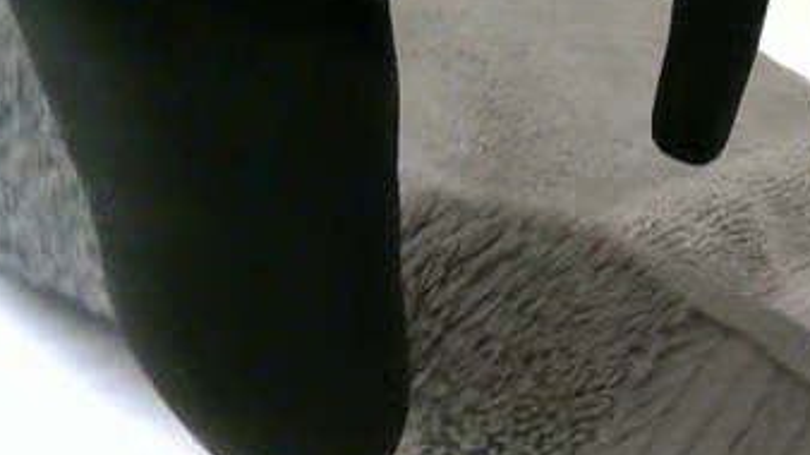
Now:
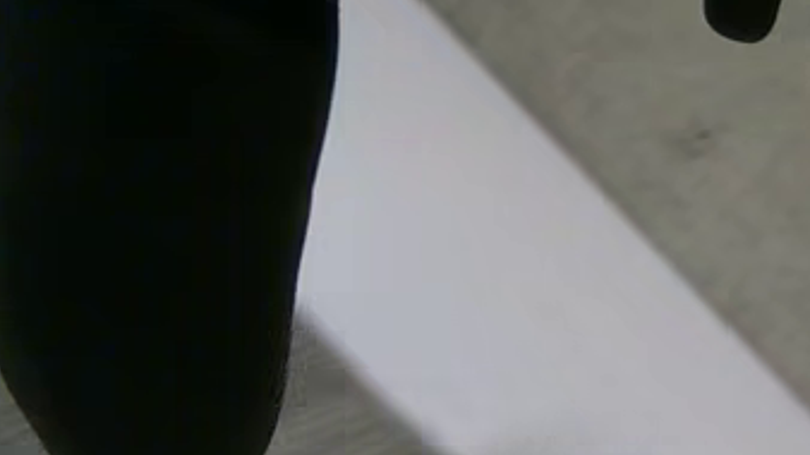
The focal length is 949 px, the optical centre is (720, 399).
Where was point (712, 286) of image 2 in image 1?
out of view
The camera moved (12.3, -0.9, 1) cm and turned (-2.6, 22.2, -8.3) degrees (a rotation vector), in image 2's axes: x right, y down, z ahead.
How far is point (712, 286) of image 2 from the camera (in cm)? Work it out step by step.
Same point in image 1: out of view, so can't triangulate
Depth by eye ≈ 64.7 cm
